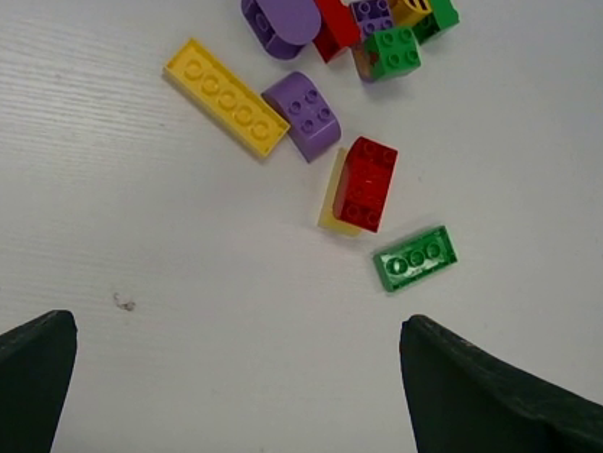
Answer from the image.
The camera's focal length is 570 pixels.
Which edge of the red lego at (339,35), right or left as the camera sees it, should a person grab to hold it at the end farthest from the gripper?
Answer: right
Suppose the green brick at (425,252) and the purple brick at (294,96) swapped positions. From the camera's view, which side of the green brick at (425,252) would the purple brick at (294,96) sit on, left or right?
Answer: right
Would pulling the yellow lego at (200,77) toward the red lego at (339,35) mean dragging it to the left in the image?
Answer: no
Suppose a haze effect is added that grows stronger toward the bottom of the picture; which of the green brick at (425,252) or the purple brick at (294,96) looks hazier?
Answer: the green brick
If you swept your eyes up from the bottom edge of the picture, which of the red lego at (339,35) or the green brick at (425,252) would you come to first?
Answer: the green brick
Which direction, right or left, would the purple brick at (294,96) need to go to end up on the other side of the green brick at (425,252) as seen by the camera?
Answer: right
